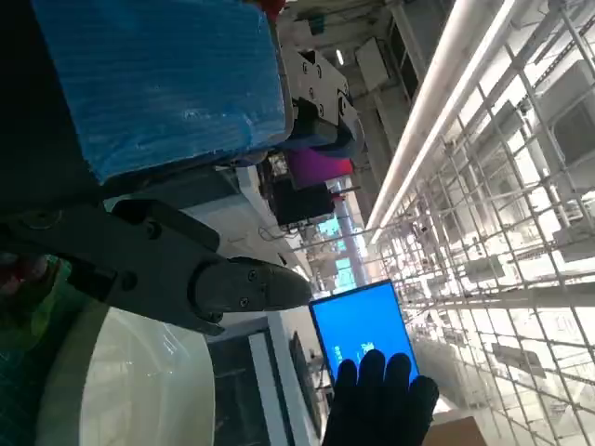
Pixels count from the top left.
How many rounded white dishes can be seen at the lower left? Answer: There is one rounded white dish.
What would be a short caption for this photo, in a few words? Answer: Robot gripper in a cluttered workspace
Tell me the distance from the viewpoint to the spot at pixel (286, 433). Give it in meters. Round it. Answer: 1.4 metres
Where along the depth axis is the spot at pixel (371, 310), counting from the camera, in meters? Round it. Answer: 1.5 metres
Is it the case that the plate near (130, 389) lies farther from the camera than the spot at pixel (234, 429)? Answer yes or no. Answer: No
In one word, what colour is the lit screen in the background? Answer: Blue
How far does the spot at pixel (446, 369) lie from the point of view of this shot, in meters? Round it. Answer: 5.9 metres
